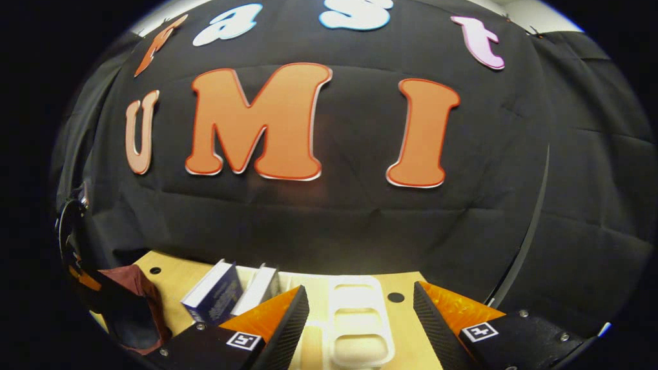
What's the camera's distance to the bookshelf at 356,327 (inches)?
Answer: The estimated depth of the bookshelf at 356,327 from the camera is 10.5 in.
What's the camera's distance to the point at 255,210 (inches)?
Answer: The estimated depth of the point at 255,210 from the camera is 20.1 in.
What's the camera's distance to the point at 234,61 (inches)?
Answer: The estimated depth of the point at 234,61 from the camera is 15.6 in.
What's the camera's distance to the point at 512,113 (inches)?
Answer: The estimated depth of the point at 512,113 from the camera is 17.4 in.
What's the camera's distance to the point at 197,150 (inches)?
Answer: The estimated depth of the point at 197,150 from the camera is 17.5 in.
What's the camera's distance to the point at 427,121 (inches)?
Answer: The estimated depth of the point at 427,121 from the camera is 17.5 in.
